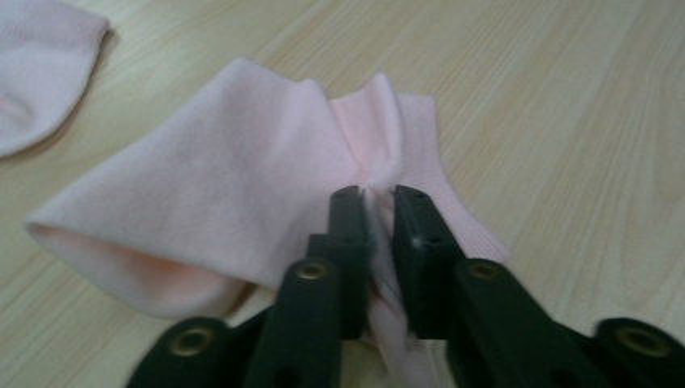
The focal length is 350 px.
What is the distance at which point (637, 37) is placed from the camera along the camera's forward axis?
0.528ft

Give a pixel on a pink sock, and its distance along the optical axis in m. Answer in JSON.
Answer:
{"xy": [235, 177], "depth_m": 0.098}

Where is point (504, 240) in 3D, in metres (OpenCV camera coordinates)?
(0.054, 0.015, 0.116)

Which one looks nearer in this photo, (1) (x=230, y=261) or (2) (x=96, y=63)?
(1) (x=230, y=261)

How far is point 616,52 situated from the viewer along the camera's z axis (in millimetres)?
156

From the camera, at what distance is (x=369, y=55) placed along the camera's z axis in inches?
5.90

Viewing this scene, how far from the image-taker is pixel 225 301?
0.089 metres

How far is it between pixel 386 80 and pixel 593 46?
4.23 inches

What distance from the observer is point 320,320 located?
0.190ft

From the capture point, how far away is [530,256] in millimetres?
115

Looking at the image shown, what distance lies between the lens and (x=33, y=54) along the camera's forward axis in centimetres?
14.4

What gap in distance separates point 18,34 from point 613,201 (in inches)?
9.69

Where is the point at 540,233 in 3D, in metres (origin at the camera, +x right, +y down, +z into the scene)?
(0.067, 0.013, 0.118)

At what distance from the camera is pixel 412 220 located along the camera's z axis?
82 millimetres

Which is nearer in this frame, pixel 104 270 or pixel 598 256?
pixel 104 270

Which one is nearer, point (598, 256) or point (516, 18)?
point (598, 256)

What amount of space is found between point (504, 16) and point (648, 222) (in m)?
0.107

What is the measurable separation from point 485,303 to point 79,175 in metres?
0.134
